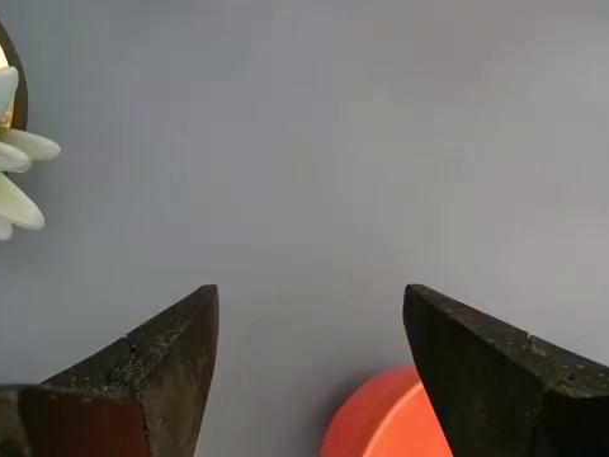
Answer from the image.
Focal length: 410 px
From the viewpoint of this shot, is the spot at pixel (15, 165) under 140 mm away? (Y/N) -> Y.
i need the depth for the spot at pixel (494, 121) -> 349 mm.
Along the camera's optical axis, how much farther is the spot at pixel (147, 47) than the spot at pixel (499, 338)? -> 141 mm.
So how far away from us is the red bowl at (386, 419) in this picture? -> 216 mm.
